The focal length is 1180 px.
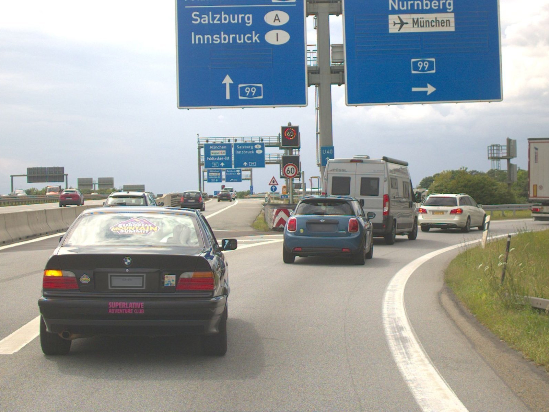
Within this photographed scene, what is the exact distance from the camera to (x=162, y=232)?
34.0 ft

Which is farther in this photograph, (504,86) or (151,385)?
(504,86)

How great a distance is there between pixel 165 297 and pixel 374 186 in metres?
26.1

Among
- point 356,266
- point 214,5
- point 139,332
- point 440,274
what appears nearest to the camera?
point 139,332

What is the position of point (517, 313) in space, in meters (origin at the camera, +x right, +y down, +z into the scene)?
(2.83, 1.25, 13.79)

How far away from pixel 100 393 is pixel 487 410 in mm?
2871

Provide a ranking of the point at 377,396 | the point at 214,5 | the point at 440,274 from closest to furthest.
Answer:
the point at 377,396, the point at 440,274, the point at 214,5

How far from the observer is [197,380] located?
9.43m

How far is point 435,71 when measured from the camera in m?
52.2

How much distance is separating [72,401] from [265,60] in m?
44.1

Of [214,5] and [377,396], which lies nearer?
[377,396]

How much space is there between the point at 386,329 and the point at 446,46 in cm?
4060

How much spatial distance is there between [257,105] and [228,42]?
120 inches

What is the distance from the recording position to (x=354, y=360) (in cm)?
1065

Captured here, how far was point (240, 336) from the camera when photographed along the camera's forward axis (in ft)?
39.9

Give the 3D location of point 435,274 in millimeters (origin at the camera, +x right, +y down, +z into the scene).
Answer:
(2985, 1251, 21818)

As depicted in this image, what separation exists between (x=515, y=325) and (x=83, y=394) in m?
5.69

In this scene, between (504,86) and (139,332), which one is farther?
(504,86)

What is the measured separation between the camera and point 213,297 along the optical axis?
9.69 m

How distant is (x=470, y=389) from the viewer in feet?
30.2

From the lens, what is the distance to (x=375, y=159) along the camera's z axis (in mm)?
34006

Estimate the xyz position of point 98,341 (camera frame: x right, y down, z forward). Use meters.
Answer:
(-1.56, 1.20, 10.42)

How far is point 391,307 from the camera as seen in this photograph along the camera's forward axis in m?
15.5
